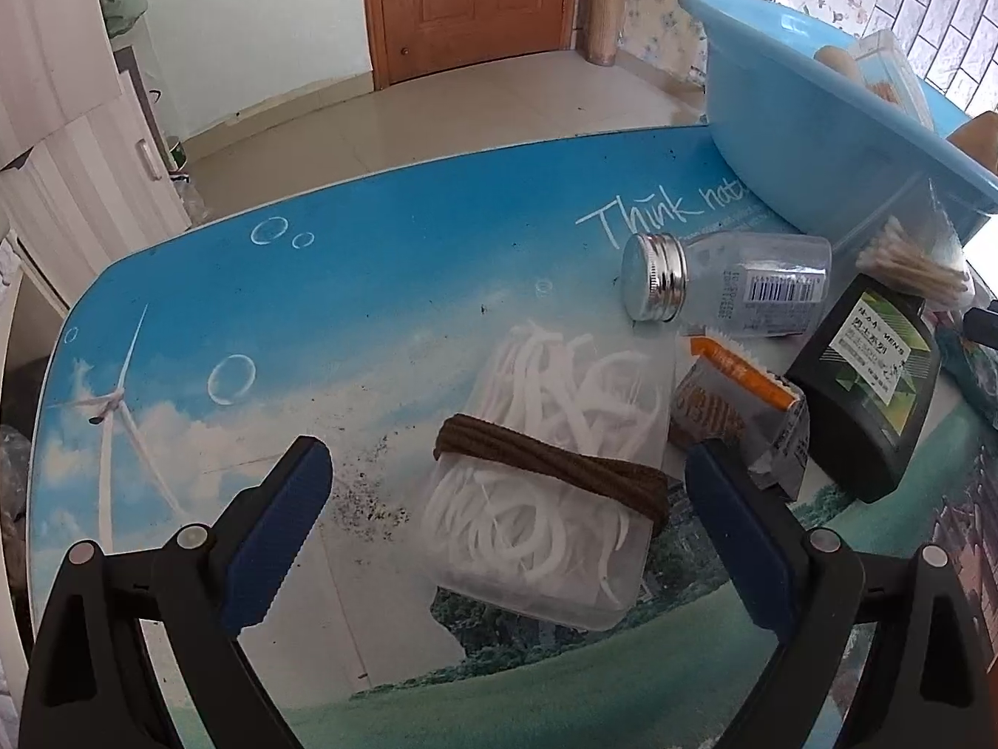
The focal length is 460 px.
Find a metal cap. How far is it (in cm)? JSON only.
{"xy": [653, 274], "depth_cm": 14.0}
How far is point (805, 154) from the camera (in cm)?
16.2
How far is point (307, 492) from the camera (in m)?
0.091
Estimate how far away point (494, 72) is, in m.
1.529
